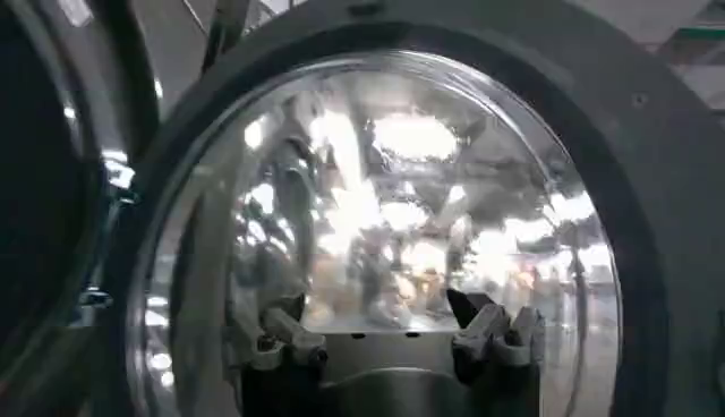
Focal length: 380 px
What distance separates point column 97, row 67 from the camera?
39.1 centimetres
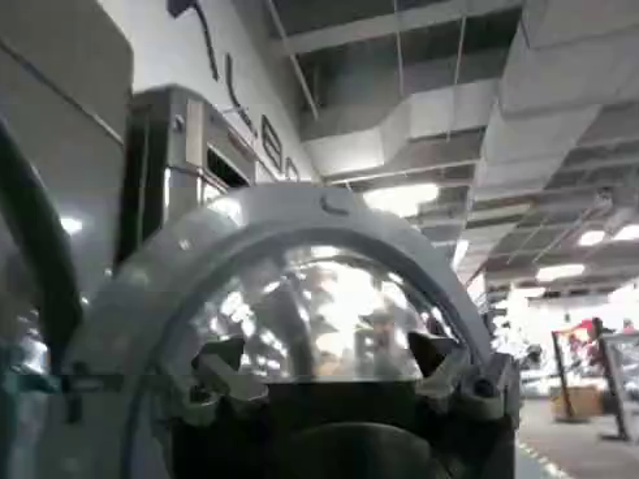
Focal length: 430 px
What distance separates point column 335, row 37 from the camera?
448.3 centimetres
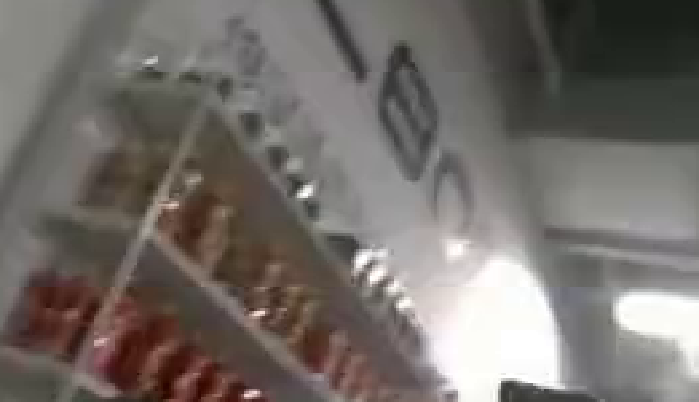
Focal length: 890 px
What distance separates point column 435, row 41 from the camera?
399.5 centimetres
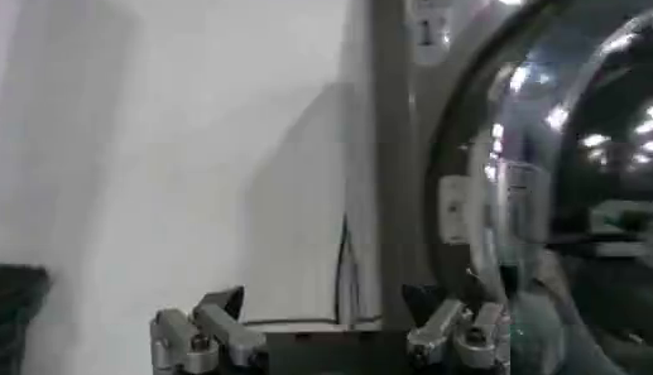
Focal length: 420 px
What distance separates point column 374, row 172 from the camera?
58.0 centimetres
